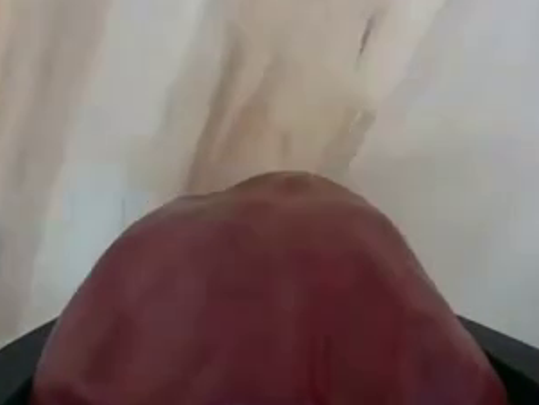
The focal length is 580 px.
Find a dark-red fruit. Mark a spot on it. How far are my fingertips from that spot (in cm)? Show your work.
Where the fingertips would meet: pixel (264, 334), depth: about 11.0 cm
Dark-red fruit: pixel (280, 373), depth: about 6.4 cm
Forward = object depth - fingertip depth = 6.4 - 11.0 = -4.6 cm
Right of the fingertips: about -0.2 cm
Down from the fingertips: about -0.3 cm
Straight-line distance = sqrt(forward^2 + right^2 + down^2) = sqrt((-4.6)^2 + (-0.2)^2 + (-0.3)^2) = 4.6 cm
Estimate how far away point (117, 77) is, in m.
0.122
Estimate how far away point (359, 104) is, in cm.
12.6
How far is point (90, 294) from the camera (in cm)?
8.0
